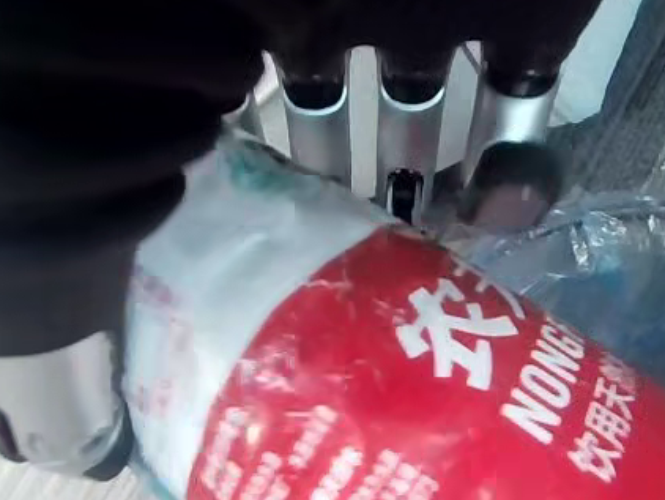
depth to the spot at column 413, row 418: 68 mm
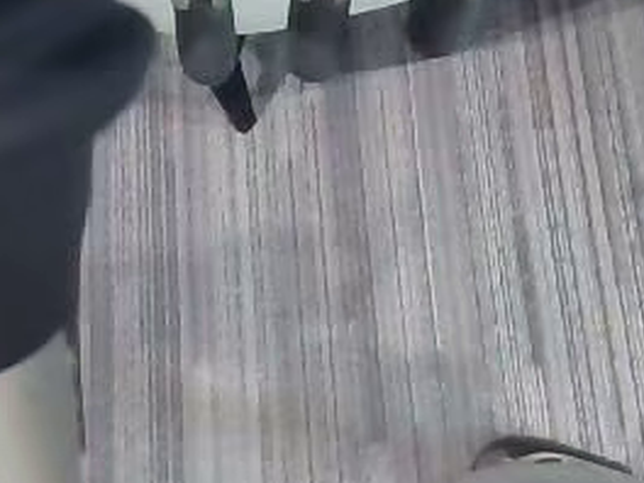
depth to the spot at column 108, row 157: 757 mm
